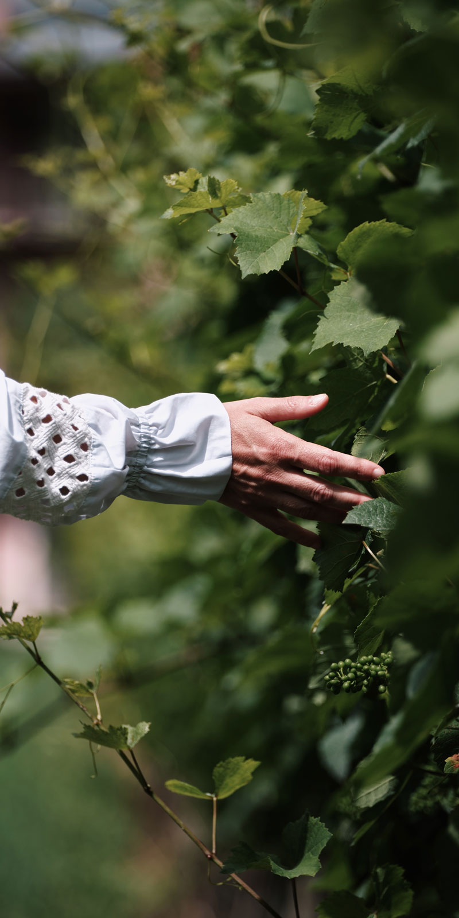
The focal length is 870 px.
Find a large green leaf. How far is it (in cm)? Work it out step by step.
Position in the image: (268, 229)
Edge pixels: (238, 253), (307, 197)
Size in the image = √((307 - 238)² + (253 - 197)²) = 89 px
Physical size ≈ 8.2 cm
Distance = focal length · physical size / size in the image = 870 · 8.2 / 89 = 80.2 cm
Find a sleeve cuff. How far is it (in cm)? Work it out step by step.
Position in the image: (180, 450)
Edge pixels: (154, 500), (210, 395)
Size in the image = √((210 - 154)² + (500 - 395)²) = 119 px
Physical size ≈ 12.6 cm
Distance = focal length · physical size / size in the image = 870 · 12.6 / 119 = 92.1 cm
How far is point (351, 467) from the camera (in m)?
0.789
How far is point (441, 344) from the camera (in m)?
0.458
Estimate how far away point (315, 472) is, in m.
0.833
